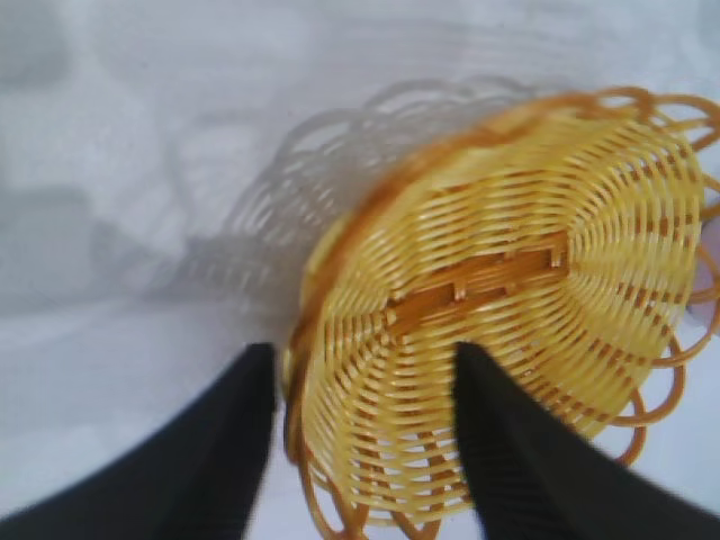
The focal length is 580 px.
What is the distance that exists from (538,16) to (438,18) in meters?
0.040

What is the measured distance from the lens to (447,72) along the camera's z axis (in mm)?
181

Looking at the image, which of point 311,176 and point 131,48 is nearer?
point 131,48

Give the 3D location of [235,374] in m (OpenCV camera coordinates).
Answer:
(-0.026, 0.023, 0.113)

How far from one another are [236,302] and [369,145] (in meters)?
0.060

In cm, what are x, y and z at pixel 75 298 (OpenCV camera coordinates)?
(-7.2, 1.1, 14.5)

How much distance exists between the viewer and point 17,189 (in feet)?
0.437

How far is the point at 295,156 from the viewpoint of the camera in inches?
6.49

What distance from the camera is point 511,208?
0.628 feet

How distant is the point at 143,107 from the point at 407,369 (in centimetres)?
10.7

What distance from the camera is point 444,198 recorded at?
0.176 metres

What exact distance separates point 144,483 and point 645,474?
0.064 m

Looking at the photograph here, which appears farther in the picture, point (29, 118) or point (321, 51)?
point (321, 51)

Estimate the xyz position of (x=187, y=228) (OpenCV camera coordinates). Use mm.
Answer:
(-48, -7, 155)

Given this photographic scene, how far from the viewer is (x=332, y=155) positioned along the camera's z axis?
169mm

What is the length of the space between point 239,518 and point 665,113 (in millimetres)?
211

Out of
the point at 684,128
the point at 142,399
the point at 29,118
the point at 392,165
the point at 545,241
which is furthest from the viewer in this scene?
the point at 684,128

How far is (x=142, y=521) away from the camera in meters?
0.070

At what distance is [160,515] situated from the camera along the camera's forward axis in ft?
0.248

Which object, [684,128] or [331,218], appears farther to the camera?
[684,128]

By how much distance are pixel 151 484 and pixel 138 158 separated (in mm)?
93

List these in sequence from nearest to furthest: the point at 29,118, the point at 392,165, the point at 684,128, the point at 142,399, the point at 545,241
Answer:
the point at 29,118 < the point at 142,399 < the point at 392,165 < the point at 545,241 < the point at 684,128

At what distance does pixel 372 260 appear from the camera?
16.7cm
